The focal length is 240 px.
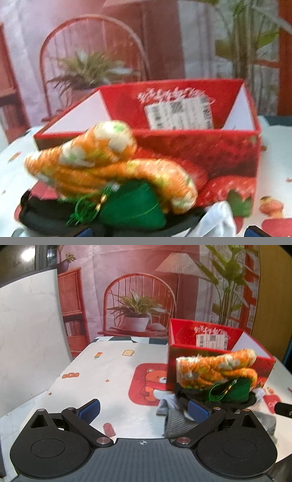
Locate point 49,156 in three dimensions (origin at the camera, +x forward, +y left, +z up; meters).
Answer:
(0.277, 0.115, -0.041)

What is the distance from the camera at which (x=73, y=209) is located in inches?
11.69

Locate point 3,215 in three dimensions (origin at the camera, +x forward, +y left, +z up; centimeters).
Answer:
(38.6, 27.4, -16.6)

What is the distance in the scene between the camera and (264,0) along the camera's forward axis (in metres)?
0.599

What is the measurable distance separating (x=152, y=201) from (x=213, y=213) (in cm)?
7.0

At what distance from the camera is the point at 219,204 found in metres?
0.259

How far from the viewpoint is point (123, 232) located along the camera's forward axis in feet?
0.849

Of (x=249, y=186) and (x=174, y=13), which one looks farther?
(x=174, y=13)

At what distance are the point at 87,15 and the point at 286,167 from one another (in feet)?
2.359

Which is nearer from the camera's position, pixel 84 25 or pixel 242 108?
pixel 242 108

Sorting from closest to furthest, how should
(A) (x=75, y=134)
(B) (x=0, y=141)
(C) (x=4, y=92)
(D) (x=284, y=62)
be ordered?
(A) (x=75, y=134) → (D) (x=284, y=62) → (C) (x=4, y=92) → (B) (x=0, y=141)

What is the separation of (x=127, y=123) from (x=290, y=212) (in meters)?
0.382

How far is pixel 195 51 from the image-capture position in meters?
0.723

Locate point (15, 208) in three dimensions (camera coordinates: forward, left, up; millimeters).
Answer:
(400, 252, -156)

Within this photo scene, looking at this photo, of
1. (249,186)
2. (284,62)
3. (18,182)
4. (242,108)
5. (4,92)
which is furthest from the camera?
(4,92)

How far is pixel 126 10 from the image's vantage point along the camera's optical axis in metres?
0.723

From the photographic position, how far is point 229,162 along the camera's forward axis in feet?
0.889

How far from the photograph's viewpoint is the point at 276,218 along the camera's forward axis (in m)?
0.285

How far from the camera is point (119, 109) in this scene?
0.550 metres

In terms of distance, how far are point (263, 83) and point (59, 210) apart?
0.658 metres

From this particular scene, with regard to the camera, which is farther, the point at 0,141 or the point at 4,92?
the point at 0,141

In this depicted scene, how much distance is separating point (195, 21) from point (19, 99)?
2.479ft

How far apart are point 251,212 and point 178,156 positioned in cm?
12.9
